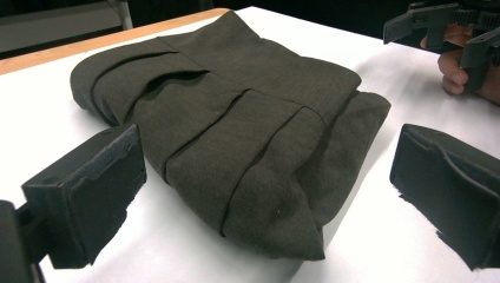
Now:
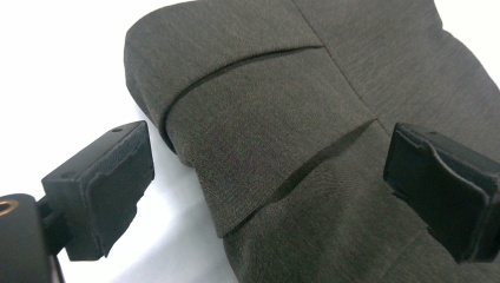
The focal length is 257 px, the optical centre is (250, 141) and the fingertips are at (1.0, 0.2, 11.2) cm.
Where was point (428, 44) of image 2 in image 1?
[251, 45]
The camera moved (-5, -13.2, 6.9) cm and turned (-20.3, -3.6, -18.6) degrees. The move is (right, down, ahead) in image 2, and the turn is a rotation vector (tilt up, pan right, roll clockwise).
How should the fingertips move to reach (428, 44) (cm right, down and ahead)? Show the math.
In image 1: (251, 45)
Lens distortion: small
With the camera's turn undone = (251, 45) rotated by (20.3, 3.6, 18.6) degrees = (324, -70)
Shift in y = -70 - 44 = -114 px
Pixels from centre = -70 - 141 = -211 px
Depth = (focal length × move down - pixels from centre × move ahead) / shift = (257 × (-13.2) - (-211) × 6.9) / (-114) = (-3392.4 - (-1455.9)) / (-114) = -1936.5 / (-114) = 17.0 cm
Right of the camera ≈ 12.0 cm
Down from the camera ≈ -6.5 cm
From the fingertips = (right, down, depth) - fingertips = (12.0, -6.5, 17.0) - (1.0, 0.2, 11.2) = (11.0, -6.7, 5.8) cm
Between the fingers? no
